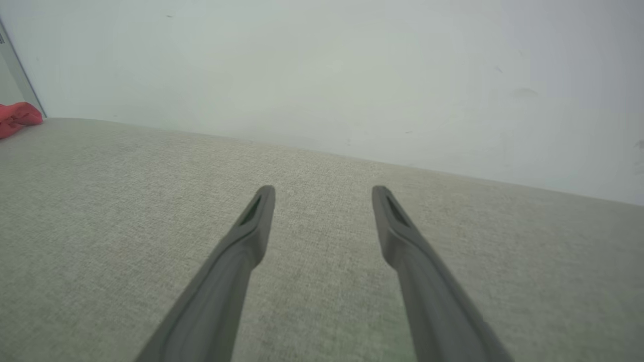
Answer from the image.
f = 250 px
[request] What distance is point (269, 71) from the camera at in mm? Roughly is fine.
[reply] 467
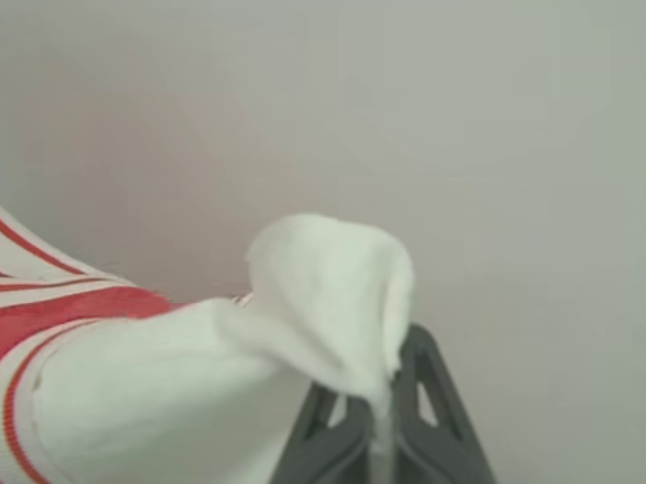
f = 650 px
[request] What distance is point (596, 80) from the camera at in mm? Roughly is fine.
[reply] 315
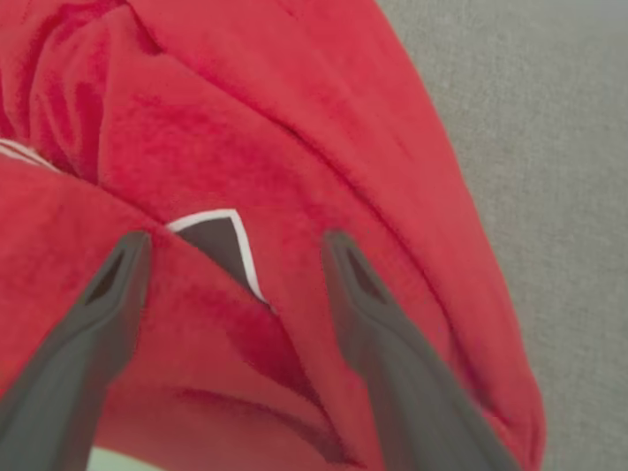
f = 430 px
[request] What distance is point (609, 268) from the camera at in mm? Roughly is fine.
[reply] 192
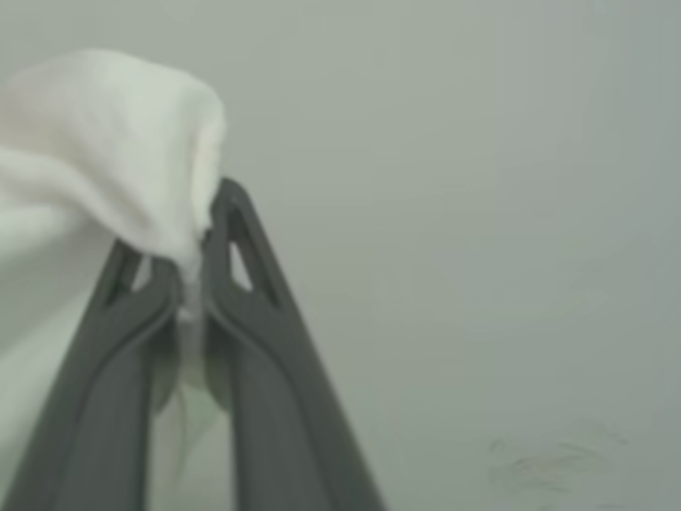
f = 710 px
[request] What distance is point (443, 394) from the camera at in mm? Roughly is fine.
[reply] 529
